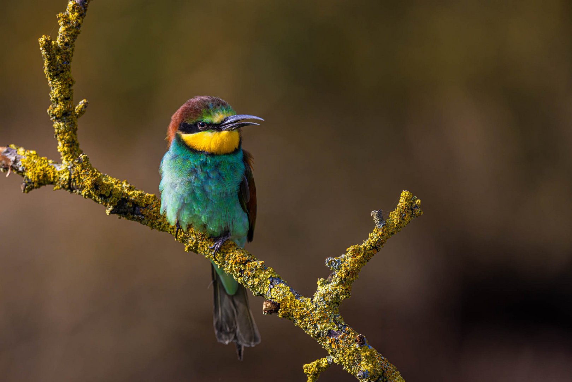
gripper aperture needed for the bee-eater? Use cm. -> about 7.9 centimeters
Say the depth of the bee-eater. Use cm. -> about 62.6 centimeters
